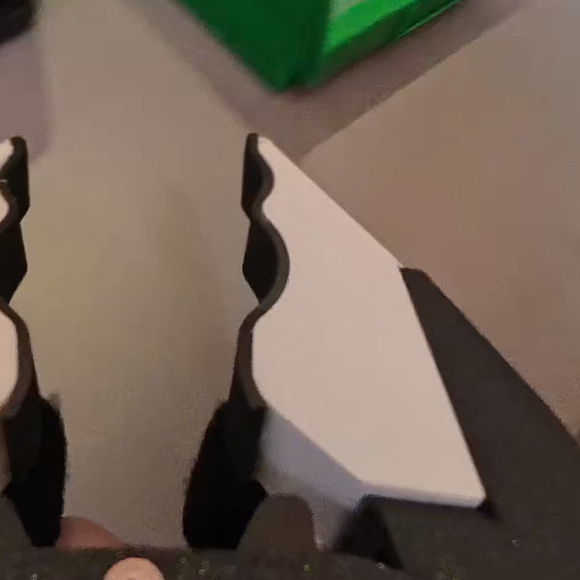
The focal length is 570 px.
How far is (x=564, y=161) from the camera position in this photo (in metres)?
0.338

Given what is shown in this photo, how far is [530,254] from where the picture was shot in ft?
1.000

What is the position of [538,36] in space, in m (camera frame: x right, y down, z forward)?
(0.145, -0.159, 0.378)

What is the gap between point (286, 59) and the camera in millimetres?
271

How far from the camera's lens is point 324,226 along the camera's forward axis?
108mm

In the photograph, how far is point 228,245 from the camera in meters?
0.257

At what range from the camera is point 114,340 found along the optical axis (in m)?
0.224

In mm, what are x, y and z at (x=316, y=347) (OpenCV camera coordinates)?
(2, 7, 85)

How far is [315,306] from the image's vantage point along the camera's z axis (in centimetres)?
9.1

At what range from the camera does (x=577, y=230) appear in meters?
0.319

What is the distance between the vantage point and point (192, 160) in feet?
0.880
